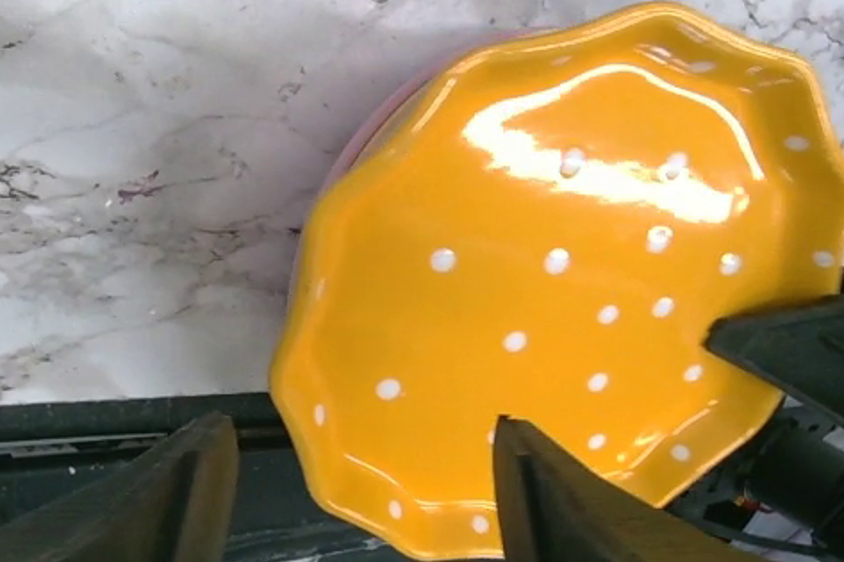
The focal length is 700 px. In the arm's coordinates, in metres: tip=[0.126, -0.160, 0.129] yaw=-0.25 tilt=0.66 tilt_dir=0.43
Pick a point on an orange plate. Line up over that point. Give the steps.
Orange plate: at (586, 266)
Going straight down, the gripper lands at: (193, 263)
Gap right in the picture ≈ 0.104 m
Gap up in the picture ≈ 0.004 m
Picture right, in the arm's axes = (cos(yaw), sin(yaw)) = (cos(-0.25), sin(-0.25)) = (0.969, -0.247)
Picture up, in the arm's axes = (-sin(yaw), cos(yaw)) = (0.247, 0.969)
Move = gap right × picture right + gap up × picture up = 0.104 × (0.969, -0.247) + 0.004 × (0.247, 0.969) = (0.102, -0.022) m
Target = tip + move = (0.126, -0.160) + (0.102, -0.022) = (0.228, -0.182) m
Distance to move = √(0.102² + (-0.022)²) = 0.104 m
Lined up to begin with (within 0.02 m)? 0.104 ≥ 0.02, so no
